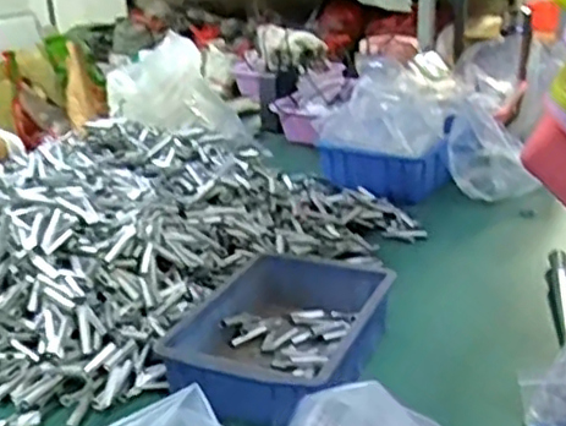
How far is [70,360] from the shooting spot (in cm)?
73.8

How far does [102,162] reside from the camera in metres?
1.01

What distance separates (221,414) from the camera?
701 mm

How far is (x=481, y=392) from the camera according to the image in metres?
0.75

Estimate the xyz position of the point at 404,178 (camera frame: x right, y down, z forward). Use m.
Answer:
(0.200, -0.058, 1.206)

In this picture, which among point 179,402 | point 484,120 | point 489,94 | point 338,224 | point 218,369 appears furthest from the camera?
point 489,94

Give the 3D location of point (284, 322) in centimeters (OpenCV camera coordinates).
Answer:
(0.1, 12.7, 84.4)

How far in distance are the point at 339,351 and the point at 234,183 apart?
0.33 metres

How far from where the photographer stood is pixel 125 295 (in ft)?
2.67

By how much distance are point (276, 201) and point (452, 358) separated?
0.37 m

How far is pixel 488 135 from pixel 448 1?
1510 millimetres

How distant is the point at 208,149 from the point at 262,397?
524 mm

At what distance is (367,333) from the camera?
32.09 inches

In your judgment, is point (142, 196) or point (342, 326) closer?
point (342, 326)

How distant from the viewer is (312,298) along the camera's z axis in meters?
0.86

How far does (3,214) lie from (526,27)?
3.675 ft

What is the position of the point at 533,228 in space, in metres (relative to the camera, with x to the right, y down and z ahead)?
(0.374, 0.023, 1.081)

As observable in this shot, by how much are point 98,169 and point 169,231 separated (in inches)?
6.82

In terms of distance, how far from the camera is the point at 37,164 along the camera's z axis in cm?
97.0

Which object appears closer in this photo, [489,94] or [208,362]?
[208,362]

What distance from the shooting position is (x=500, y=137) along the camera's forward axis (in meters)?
1.19

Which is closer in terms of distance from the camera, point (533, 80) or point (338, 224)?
point (338, 224)

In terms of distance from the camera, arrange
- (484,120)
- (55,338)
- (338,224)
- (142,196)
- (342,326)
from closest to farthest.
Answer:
1. (55,338)
2. (342,326)
3. (142,196)
4. (338,224)
5. (484,120)
